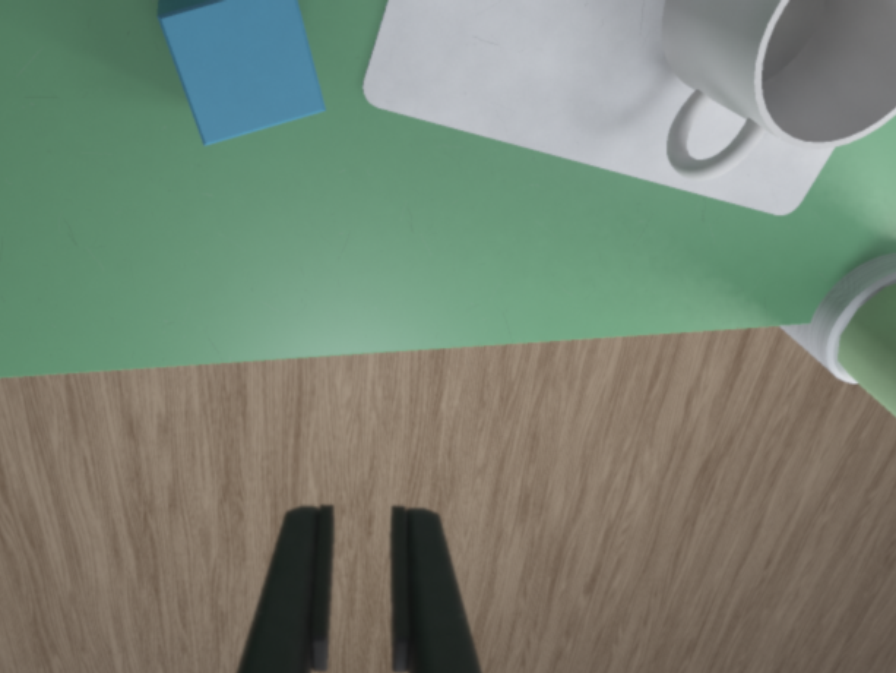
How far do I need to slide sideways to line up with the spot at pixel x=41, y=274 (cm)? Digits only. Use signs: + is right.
-16.9
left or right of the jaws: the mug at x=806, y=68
right
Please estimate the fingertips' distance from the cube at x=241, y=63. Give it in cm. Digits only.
25.4
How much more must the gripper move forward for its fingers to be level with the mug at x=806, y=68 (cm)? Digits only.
33.9
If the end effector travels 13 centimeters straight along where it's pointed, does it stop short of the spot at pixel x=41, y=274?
Yes
